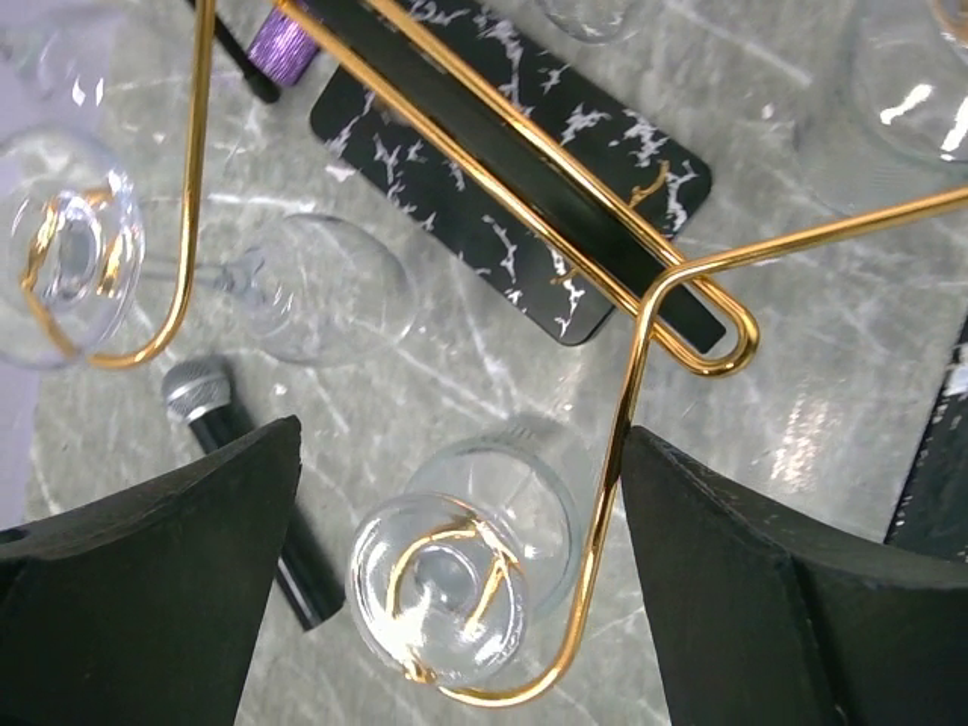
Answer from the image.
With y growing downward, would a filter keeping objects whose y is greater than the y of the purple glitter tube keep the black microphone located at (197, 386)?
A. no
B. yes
B
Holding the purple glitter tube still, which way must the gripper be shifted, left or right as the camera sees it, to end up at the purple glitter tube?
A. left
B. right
A
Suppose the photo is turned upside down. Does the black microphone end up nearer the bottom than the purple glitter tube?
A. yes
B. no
B
